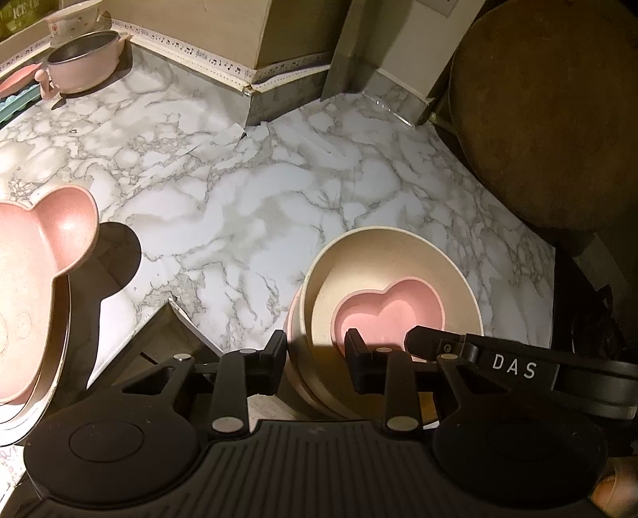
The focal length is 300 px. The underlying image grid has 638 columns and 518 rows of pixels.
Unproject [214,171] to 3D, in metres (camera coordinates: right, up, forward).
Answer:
(-0.105, 0.099, 0.286)

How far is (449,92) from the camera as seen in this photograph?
35.7cm

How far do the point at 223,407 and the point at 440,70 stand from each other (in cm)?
49.1

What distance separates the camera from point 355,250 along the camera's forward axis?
0.608 feet

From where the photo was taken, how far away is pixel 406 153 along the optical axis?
0.397 m

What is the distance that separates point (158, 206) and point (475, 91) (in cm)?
43.2

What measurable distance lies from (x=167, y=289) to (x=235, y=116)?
0.218 meters

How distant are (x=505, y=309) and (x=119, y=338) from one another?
16.05 inches

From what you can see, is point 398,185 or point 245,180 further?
point 398,185

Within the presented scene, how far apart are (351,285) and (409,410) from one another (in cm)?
13.1

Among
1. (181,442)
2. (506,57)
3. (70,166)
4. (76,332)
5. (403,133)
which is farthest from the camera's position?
(403,133)

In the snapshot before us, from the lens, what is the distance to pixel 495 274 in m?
0.341

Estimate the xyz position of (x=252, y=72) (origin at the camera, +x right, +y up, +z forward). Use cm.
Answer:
(-7.0, 21.3, 27.3)

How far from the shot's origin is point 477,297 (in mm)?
310

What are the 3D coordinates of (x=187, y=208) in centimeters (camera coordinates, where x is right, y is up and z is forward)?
(-12.0, 5.5, 25.8)

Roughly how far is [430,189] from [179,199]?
1.014 feet

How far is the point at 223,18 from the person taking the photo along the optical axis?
234mm

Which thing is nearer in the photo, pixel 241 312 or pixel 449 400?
pixel 449 400

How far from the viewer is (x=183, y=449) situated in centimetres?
4.9

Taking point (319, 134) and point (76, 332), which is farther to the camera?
point (319, 134)

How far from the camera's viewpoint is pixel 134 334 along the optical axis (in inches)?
7.71

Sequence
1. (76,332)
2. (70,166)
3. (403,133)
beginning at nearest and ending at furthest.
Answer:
(76,332), (70,166), (403,133)

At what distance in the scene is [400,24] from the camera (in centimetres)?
33.1
